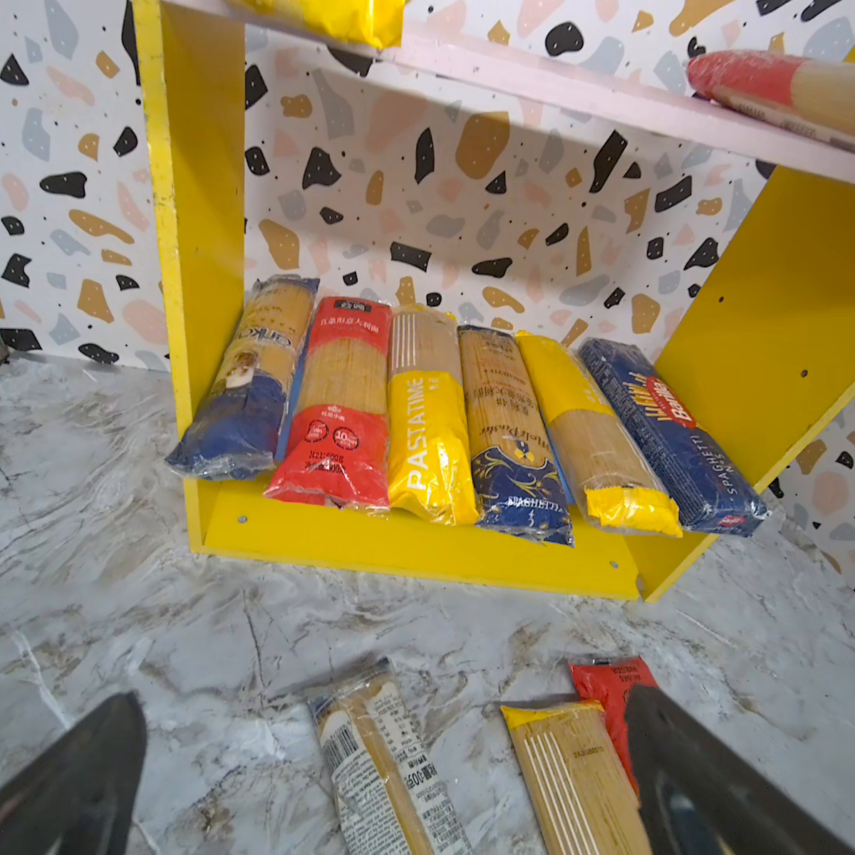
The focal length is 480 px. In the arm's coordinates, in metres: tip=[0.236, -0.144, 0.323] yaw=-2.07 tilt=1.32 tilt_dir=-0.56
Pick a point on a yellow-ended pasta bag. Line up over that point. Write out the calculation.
Yellow-ended pasta bag: pixel (428, 429)
Spot straight below the gripper: below the picture
Gap right in the picture ≈ 0.068 m
Gap up in the picture ≈ 0.260 m
Picture right, in the arm's axes = (cos(yaw), sin(yaw)) = (cos(-2.07), sin(-2.07)) = (-0.479, -0.878)
Picture up, in the arm's axes = (-sin(yaw), cos(yaw)) = (0.878, -0.479)
Move = gap right × picture right + gap up × picture up = 0.068 × (-0.479, -0.878) + 0.260 × (0.878, -0.479) = (0.196, -0.184) m
New position = tip + move = (0.236, -0.144) + (0.196, -0.184) = (0.432, -0.328) m
Distance to move = √(0.196² + (-0.184)²) = 0.269 m
Lined up before the move (within 0.02 m)? 0.269 ≥ 0.02, so no
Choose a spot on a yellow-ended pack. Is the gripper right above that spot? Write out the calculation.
Yellow-ended pack: pixel (380, 30)
Spot straight below the gripper: below the picture
Gap right in the picture ≈ -0.020 m
Gap up in the picture ≈ 0.173 m
Picture right, in the arm's axes = (cos(yaw), sin(yaw)) = (cos(-2.07), sin(-2.07)) = (-0.479, -0.878)
Picture up, in the arm's axes = (-sin(yaw), cos(yaw)) = (0.878, -0.479)
Move = gap right × picture right + gap up × picture up = -0.020 × (-0.479, -0.878) + 0.173 × (0.878, -0.479) = (0.161, -0.065) m
New position = tip + move = (0.236, -0.144) + (0.161, -0.065) = (0.397, -0.209) m
Distance to move = √(0.161² + (-0.065)²) = 0.174 m
Lined up (within 0.02 m)? 0.174 ≥ 0.02, so no
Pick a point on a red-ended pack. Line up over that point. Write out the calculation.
Red-ended pack: pixel (604, 684)
Spot straight below the gripper: below the picture
Gap right in the picture ≈ 0.270 m
Gap up in the picture ≈ 0.158 m
Picture right, in the arm's axes = (cos(yaw), sin(yaw)) = (cos(-2.07), sin(-2.07)) = (-0.479, -0.878)
Picture up, in the arm's axes = (-sin(yaw), cos(yaw)) = (0.878, -0.479)
Move = gap right × picture right + gap up × picture up = 0.270 × (-0.479, -0.878) + 0.158 × (0.878, -0.479) = (0.009, -0.313) m
New position = tip + move = (0.236, -0.144) + (0.009, -0.313) = (0.245, -0.457) m
Distance to move = √(0.009² + (-0.313)²) = 0.313 m
Lined up before the move (within 0.02 m)? 0.313 ≥ 0.02, so no
